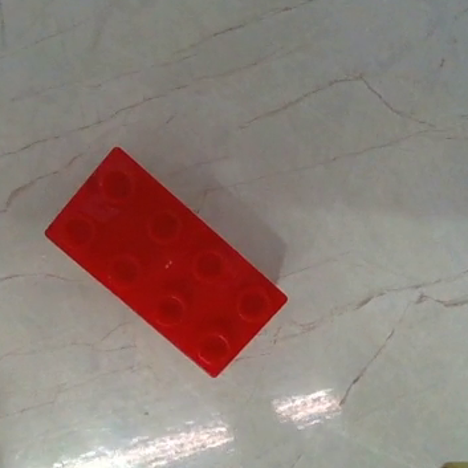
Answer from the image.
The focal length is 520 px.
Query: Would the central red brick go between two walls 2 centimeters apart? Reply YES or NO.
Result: NO.
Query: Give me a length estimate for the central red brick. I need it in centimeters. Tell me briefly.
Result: About 6.3 centimeters.
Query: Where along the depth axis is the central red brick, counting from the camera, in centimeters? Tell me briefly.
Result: Approximately 14.2 centimeters.
